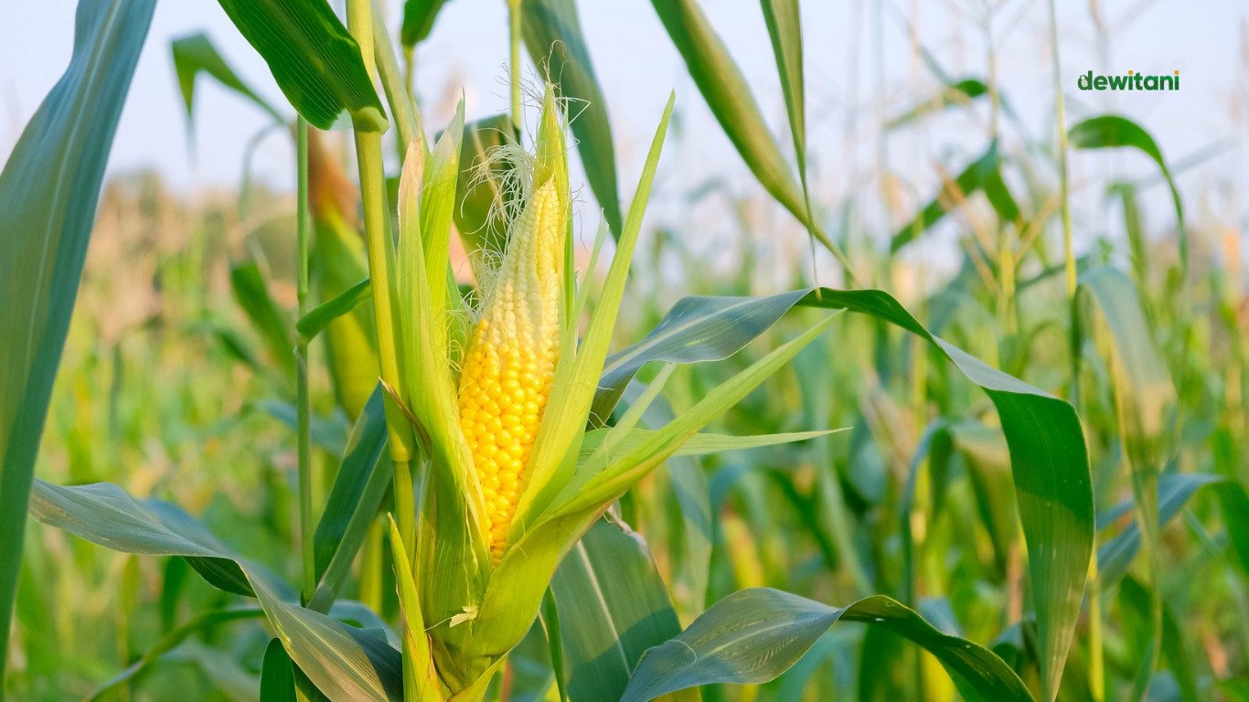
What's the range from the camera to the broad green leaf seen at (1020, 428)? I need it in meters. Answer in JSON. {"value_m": 0.568}
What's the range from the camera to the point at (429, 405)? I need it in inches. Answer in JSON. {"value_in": 17.0}
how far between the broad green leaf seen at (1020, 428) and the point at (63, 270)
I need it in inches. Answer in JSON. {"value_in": 16.4}
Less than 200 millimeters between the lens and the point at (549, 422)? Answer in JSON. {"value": false}
